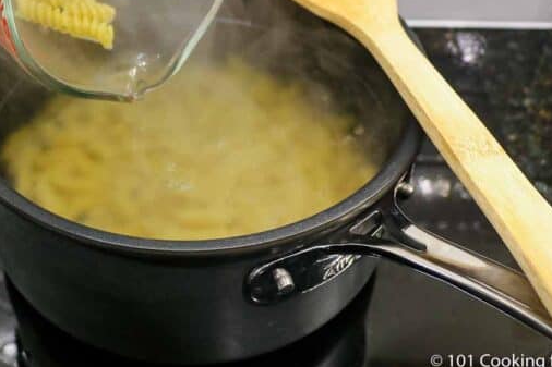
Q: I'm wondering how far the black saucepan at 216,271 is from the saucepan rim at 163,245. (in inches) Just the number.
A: 1.1
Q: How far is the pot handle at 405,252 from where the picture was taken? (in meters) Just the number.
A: 0.509
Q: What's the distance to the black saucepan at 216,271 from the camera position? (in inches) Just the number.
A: 19.9
